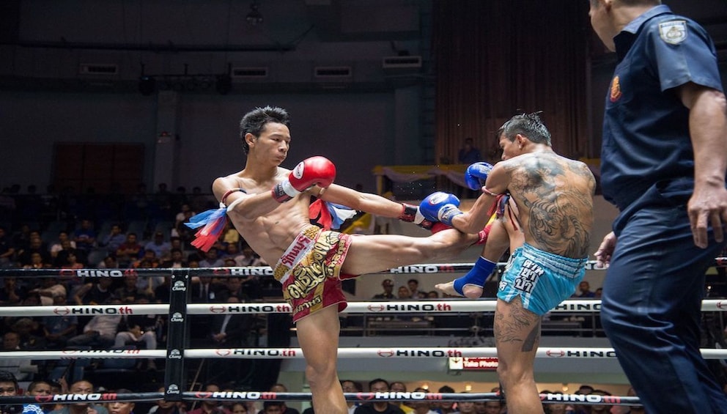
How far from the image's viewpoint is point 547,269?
2592 millimetres

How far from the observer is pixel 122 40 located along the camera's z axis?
14.5m

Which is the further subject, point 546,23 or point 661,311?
point 546,23

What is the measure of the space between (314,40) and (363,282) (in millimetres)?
6567

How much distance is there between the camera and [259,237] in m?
3.04

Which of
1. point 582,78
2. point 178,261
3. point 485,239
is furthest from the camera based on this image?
point 582,78

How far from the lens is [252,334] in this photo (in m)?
6.83

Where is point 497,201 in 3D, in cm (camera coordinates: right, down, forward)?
(54, -2, 287)

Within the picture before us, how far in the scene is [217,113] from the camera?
14.8m

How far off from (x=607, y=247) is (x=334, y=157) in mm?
12463

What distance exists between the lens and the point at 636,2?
1.85 meters

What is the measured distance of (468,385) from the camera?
34.4ft

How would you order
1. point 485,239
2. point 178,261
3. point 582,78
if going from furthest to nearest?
point 582,78 > point 178,261 > point 485,239

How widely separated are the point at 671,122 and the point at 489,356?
1866 millimetres

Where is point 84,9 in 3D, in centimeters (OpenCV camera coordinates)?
(-576, -409, 1455)

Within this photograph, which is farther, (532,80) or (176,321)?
(532,80)

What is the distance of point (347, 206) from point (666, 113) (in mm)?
1839

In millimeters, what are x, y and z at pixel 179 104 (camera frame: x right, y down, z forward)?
(-3830, -2141, 14695)

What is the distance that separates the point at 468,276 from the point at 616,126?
137 cm

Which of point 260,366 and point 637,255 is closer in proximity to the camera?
point 637,255

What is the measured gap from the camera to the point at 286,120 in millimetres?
3377

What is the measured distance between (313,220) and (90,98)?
1297 cm

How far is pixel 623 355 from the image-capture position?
5.24 feet
